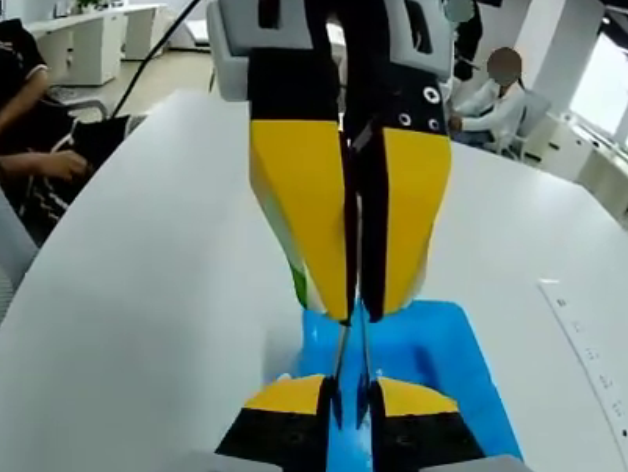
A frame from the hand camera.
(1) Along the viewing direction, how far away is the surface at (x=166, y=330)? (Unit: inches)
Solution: About 9 in
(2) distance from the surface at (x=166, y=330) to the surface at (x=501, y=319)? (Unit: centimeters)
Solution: About 32 cm
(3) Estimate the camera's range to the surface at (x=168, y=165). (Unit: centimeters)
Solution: About 39 cm
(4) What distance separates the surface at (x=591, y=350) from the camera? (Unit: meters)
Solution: About 0.28 m
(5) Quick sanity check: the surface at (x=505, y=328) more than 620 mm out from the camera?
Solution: No
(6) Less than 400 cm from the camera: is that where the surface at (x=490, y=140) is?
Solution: Yes
